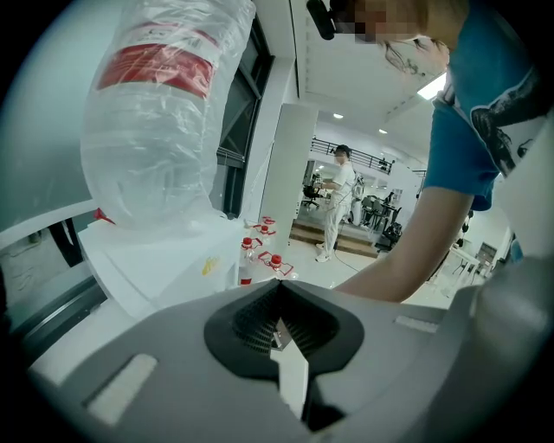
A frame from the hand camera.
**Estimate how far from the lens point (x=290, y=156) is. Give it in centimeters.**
approx. 130.5 centimeters

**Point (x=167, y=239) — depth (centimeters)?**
approx. 16.0 centimeters

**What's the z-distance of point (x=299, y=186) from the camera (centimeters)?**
approx. 137.7 centimeters

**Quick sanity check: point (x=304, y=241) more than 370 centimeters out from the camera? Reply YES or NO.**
NO

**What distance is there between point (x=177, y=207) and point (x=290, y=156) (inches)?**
approx. 52.9 inches

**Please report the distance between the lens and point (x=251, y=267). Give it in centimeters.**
approx. 83.2 centimeters

